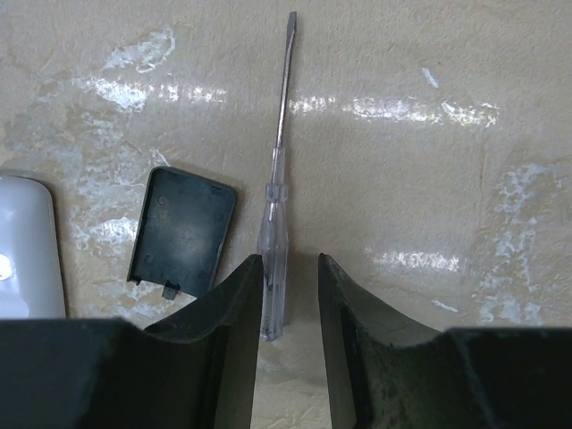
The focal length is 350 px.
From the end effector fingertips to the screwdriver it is 1.4 cm.
